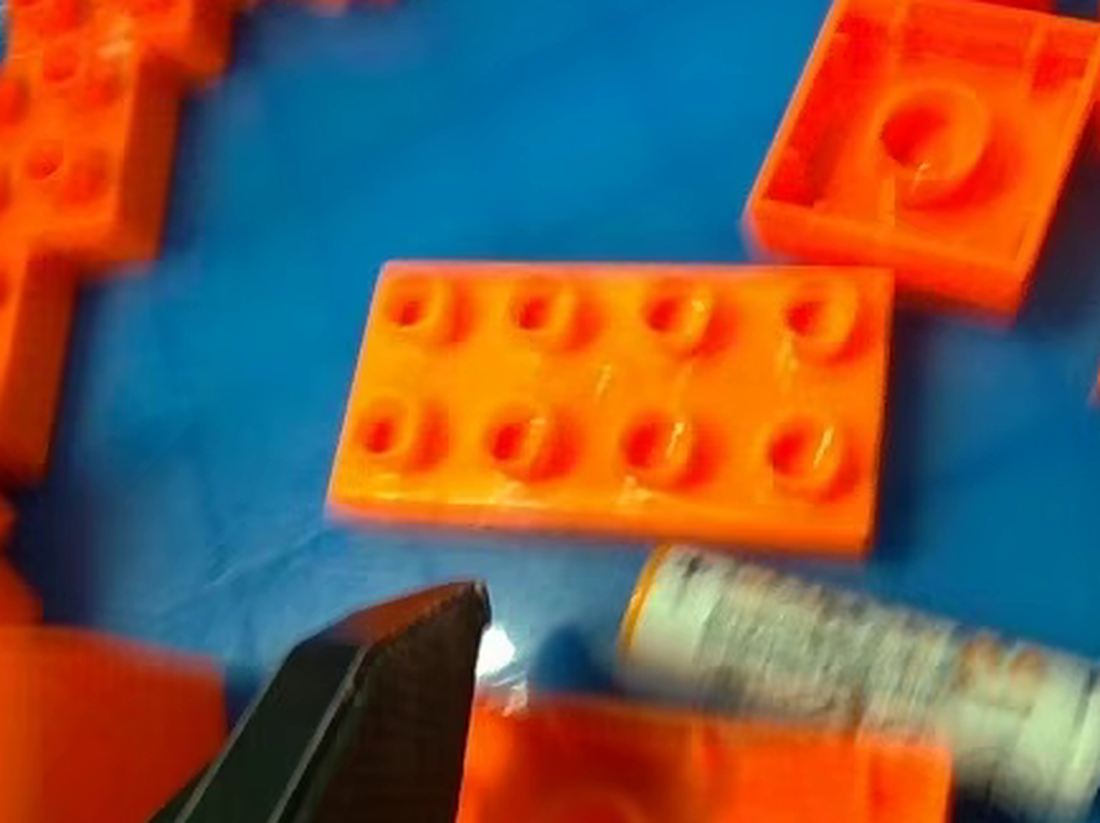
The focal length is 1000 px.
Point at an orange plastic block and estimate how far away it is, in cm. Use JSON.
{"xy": [688, 403], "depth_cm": 11.0}
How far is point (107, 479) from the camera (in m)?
0.133
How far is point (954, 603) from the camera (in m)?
0.107
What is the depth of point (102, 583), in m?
0.129
